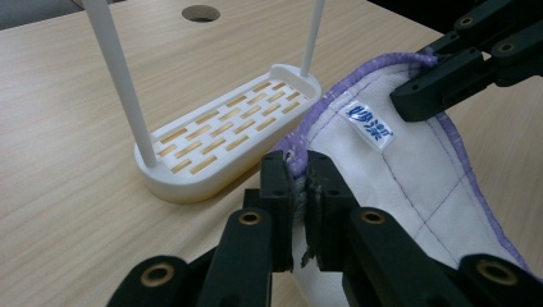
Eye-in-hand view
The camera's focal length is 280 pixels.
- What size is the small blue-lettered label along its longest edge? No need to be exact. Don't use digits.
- Two centimetres.
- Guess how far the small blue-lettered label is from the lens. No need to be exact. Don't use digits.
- Twelve centimetres.
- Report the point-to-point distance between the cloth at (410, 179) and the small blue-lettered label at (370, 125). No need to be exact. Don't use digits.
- Four centimetres.
